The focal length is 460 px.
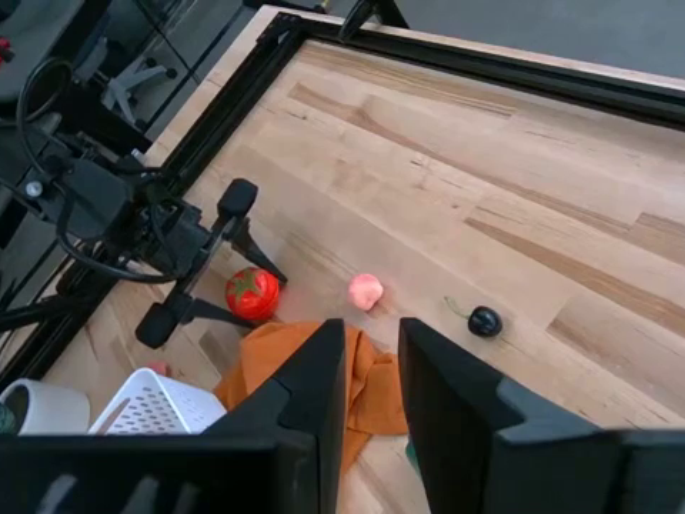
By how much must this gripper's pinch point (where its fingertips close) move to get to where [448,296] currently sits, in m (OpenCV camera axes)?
(0.082, 0.015, 0.285)

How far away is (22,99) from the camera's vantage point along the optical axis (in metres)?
0.41

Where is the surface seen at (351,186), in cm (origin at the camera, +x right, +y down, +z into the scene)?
(1.0, -7.7, 50.8)

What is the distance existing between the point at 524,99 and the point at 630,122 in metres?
0.10

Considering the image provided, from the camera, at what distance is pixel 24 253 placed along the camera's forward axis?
290.4 centimetres

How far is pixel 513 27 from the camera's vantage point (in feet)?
5.45

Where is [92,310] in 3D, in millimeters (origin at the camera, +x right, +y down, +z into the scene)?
(-368, 78, 666)

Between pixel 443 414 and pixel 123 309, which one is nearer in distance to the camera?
pixel 443 414

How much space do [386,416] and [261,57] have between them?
22.23 inches

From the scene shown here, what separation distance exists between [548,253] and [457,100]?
203 millimetres

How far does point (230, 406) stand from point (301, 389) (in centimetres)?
41.3

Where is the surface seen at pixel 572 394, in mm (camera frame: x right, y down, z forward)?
(157, 94, 317)

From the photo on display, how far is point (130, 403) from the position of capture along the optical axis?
0.42m

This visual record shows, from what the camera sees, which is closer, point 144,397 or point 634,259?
point 634,259

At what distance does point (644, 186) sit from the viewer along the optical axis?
13.87 inches

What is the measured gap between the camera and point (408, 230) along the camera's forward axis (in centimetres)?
44.5

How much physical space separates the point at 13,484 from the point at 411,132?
498 mm

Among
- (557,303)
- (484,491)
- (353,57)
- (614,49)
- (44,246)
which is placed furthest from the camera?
(44,246)

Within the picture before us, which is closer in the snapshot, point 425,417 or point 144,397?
point 425,417

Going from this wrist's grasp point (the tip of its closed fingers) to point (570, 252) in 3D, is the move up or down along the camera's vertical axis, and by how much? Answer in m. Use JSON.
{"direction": "up", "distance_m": 0.022}

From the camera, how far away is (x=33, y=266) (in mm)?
2755

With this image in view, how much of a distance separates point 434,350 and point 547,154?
1.222 ft

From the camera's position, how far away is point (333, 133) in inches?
22.14

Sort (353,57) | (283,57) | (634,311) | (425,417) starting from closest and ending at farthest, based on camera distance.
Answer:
(425,417)
(634,311)
(353,57)
(283,57)

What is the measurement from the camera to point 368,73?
57.7 cm

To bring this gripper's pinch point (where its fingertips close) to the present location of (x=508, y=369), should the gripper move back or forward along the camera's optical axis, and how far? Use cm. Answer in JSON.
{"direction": "forward", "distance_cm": 23.5}

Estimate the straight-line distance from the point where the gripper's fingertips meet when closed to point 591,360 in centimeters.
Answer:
27.2
